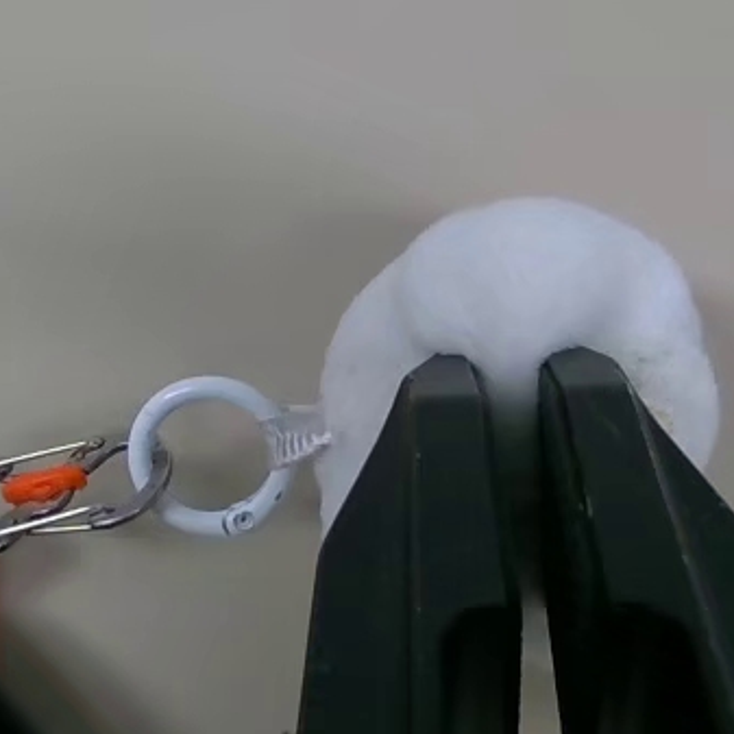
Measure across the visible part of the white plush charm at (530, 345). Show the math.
Actual size ≈ 4.8 cm
Edge pixels: (321, 377), (700, 320)
Apparent size = √((700 − 321)² + (377 − 320)²) = 383 px
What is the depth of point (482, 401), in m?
0.078
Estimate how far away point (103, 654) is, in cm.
13.1
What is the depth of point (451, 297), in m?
0.094
